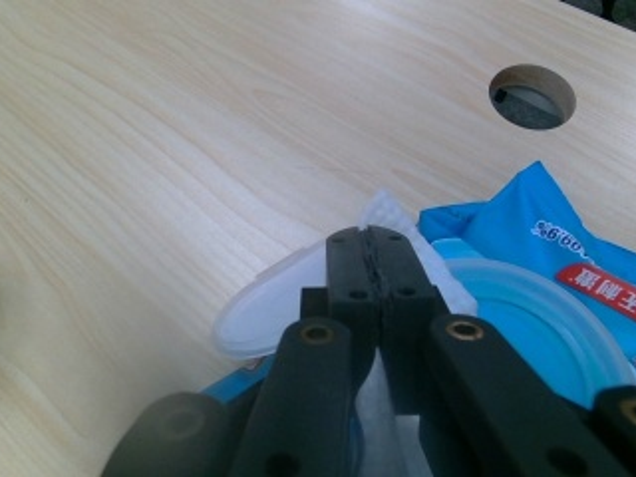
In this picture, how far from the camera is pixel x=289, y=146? Approx. 24.5 centimeters
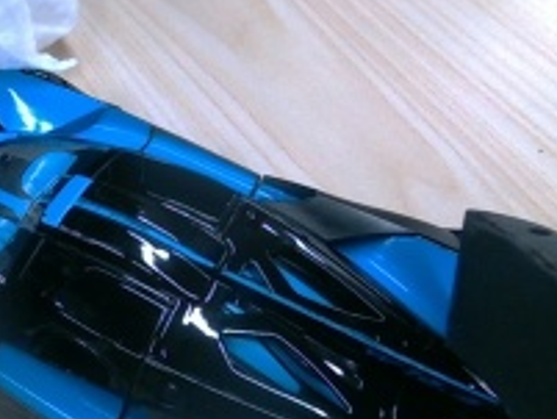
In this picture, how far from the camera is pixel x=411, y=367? Approx. 9.8 centimeters
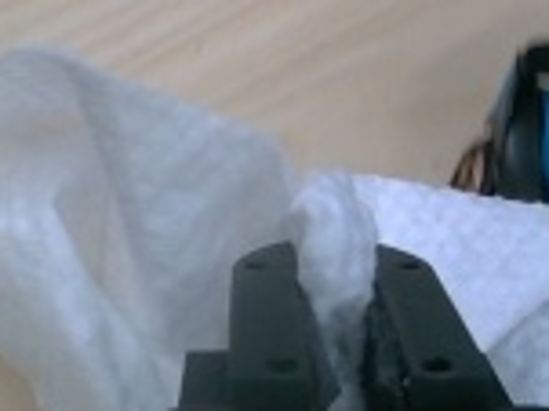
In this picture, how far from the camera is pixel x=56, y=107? Approx. 9.3 centimeters
